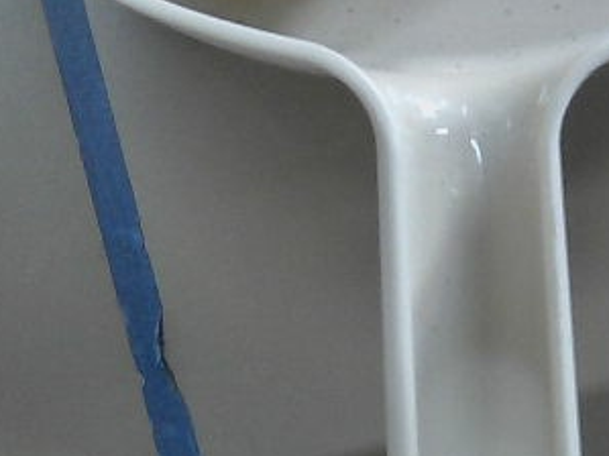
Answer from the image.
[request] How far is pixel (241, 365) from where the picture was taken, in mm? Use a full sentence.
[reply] From where the picture was taken, pixel (241, 365) is about 243mm away.
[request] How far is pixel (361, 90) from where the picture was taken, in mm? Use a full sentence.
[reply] From where the picture was taken, pixel (361, 90) is about 160mm away.
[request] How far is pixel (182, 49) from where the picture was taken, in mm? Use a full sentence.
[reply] From where the picture was taken, pixel (182, 49) is about 250mm away.
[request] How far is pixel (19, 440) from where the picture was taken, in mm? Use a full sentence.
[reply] From where the picture was taken, pixel (19, 440) is about 247mm away.
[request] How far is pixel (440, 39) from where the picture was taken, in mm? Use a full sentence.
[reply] From where the picture was taken, pixel (440, 39) is about 212mm away.
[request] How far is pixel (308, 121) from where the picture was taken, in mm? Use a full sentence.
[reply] From where the picture was taken, pixel (308, 121) is about 246mm away.
